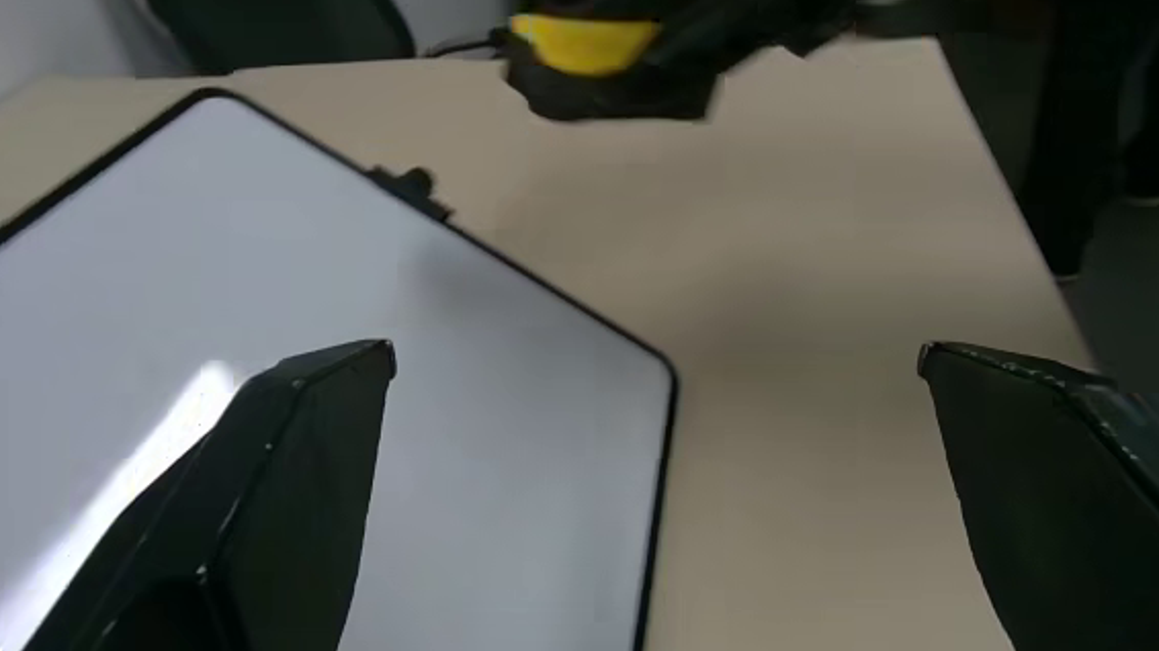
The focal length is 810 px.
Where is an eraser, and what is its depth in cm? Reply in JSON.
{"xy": [578, 44], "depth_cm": 24.2}
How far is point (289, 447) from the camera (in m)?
0.070
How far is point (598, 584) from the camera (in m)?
0.266
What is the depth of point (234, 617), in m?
0.060
